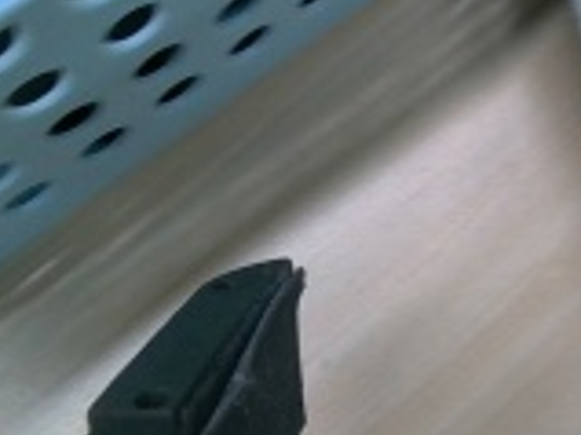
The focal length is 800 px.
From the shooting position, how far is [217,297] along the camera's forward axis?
0.092 m

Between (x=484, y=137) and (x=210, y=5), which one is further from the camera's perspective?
(x=484, y=137)

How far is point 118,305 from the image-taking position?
165 millimetres

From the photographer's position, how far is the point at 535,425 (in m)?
0.154

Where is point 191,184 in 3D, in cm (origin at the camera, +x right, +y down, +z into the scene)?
(-1.8, -0.6, 16.8)

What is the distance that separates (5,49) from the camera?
3.98 inches

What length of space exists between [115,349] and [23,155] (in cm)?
5.0

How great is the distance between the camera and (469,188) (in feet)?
0.536

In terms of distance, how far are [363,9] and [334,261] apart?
5.4cm

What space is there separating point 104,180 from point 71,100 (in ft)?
0.129

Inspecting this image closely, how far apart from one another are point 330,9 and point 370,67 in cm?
1.8

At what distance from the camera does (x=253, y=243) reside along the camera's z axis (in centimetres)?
16.5

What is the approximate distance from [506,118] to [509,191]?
0.016 meters

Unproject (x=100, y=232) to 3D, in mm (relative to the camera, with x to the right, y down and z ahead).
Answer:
(-36, 3, 167)

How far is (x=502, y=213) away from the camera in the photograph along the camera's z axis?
162mm

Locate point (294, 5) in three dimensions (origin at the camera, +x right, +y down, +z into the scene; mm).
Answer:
(2, -37, 143)

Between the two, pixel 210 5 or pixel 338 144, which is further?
pixel 338 144

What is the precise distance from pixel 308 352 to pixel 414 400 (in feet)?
0.076

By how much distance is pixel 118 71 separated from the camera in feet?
0.408

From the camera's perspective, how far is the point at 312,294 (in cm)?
16.2
